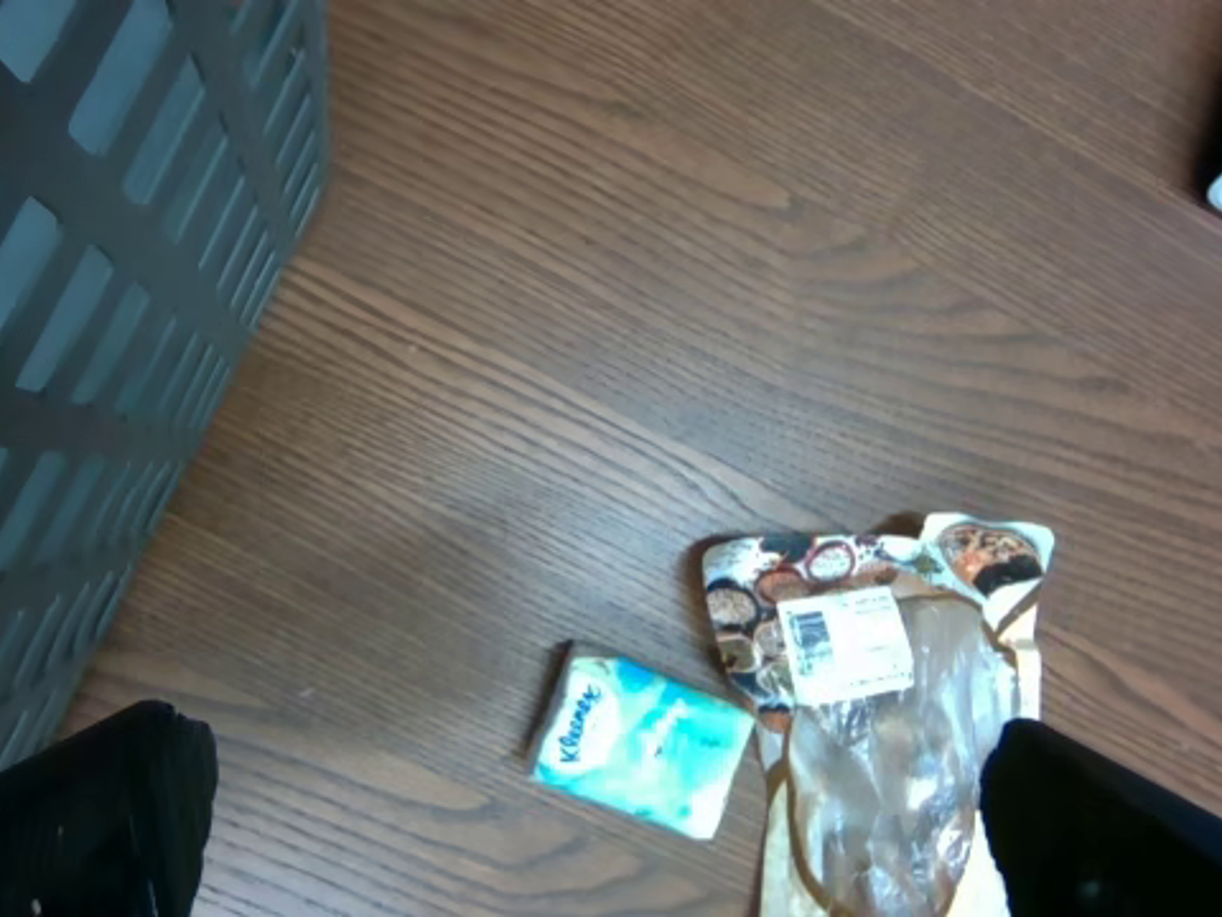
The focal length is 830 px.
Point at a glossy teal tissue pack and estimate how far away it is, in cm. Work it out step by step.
Position in the image: (640, 739)
Edges: (551, 709), (731, 774)
Size in pixels = √((731 − 551)² + (774 − 709)²) = 191 px
Actual size ≈ 7.4 cm
Depth = focal length × actual size / size in pixels = 830 × 7.4 / 191 = 32.2 cm
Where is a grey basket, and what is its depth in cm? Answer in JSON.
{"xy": [52, 154], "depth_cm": 12.5}
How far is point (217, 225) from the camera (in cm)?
21.9
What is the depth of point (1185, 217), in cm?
40.1
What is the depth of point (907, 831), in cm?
32.4
